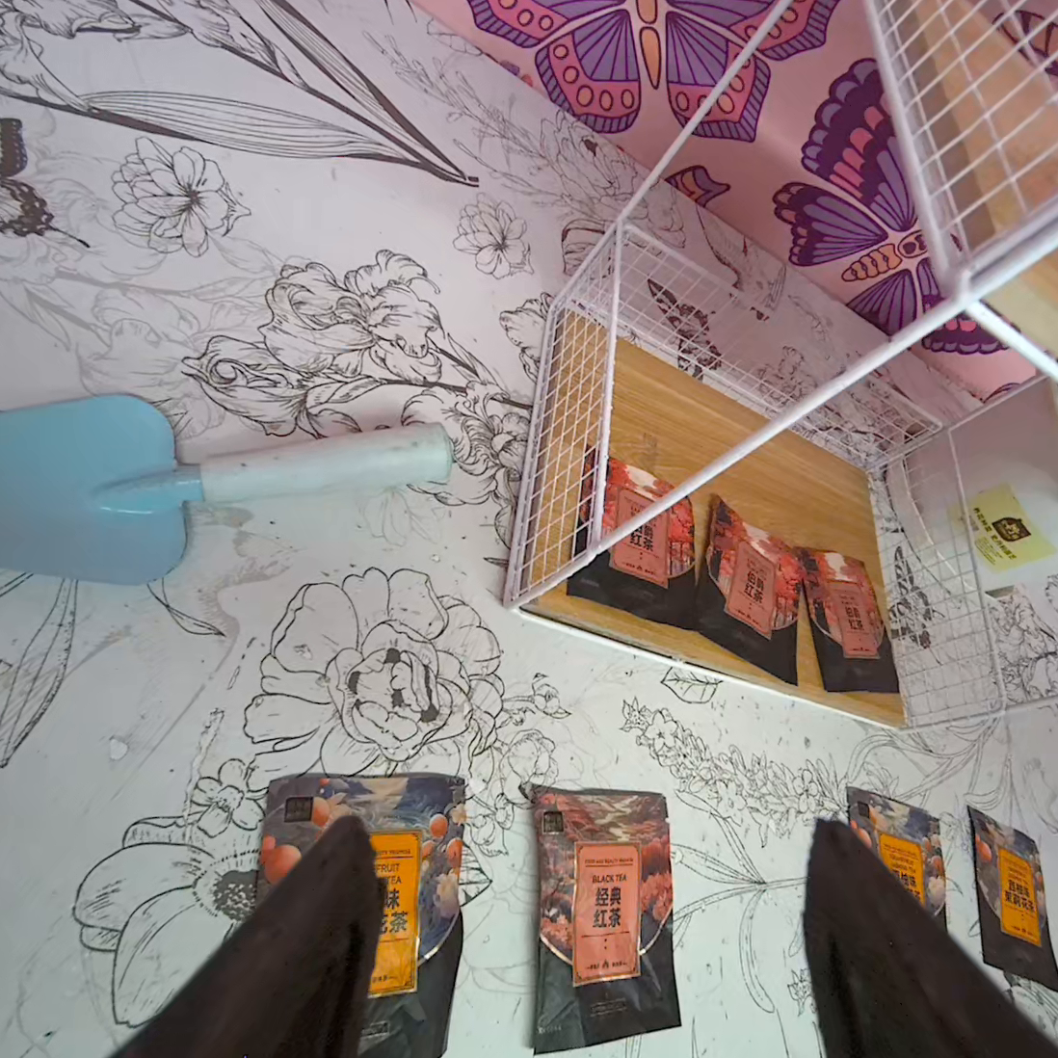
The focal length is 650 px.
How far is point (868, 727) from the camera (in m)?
0.429
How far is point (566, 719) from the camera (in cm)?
31.7
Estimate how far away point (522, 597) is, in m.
0.308
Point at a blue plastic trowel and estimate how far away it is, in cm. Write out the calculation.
Position in the image: (58, 489)
Opposite edges: (137, 583), (153, 408)
Apparent span = √((153 - 137)² + (583 - 408)²) = 176 px
True span ≈ 6.7 cm
Depth = focal length × true span / apparent span = 650 × 6.7 / 176 = 24.7 cm
